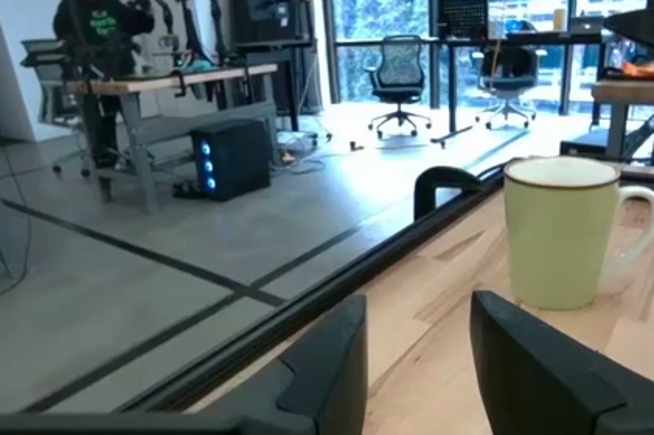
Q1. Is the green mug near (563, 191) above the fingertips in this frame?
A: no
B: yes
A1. B

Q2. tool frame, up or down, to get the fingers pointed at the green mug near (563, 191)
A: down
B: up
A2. A

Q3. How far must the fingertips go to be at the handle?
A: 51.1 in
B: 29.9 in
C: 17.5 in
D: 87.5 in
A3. C

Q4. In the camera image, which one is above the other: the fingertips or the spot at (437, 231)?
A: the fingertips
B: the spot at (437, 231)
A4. B

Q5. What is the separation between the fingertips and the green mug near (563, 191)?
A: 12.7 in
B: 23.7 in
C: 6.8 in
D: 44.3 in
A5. A

